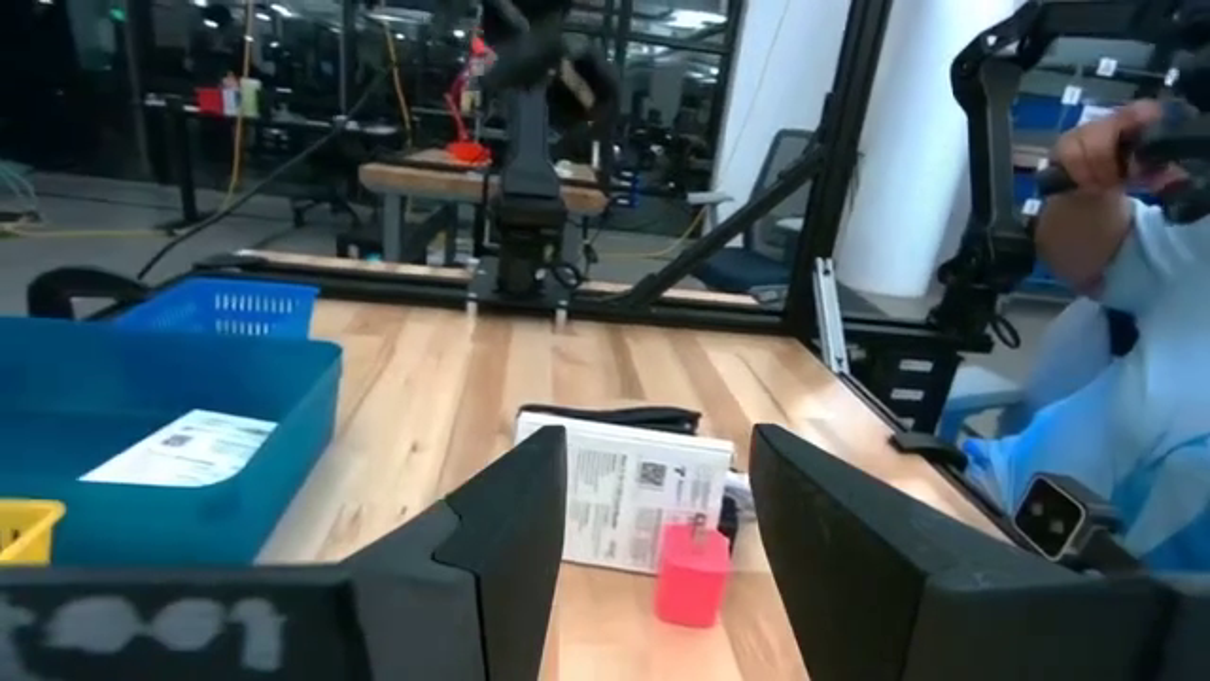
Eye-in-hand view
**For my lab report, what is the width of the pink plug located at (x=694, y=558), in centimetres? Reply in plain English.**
It's about 3.4 centimeters across.

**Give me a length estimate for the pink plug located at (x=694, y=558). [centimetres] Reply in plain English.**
5.5 centimeters or so.

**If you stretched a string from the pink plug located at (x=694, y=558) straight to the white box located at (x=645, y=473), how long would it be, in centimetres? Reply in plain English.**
Just about 5.1 centimeters.

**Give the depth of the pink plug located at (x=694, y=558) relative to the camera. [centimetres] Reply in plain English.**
It's about 31.4 centimeters away.

